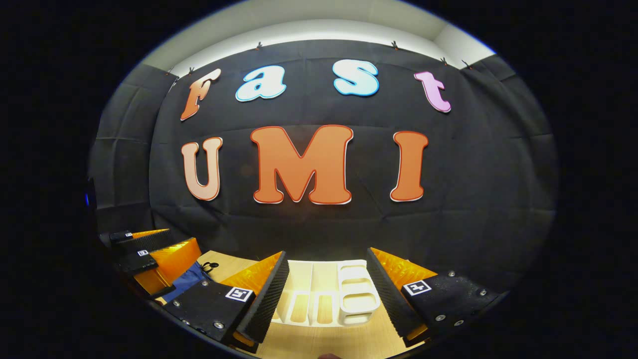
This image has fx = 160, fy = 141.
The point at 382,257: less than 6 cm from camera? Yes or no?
no
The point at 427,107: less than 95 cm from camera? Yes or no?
yes
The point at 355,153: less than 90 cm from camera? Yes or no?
yes
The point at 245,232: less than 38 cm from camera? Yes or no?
no
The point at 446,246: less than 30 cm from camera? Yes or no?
no
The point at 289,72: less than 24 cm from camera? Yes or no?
no
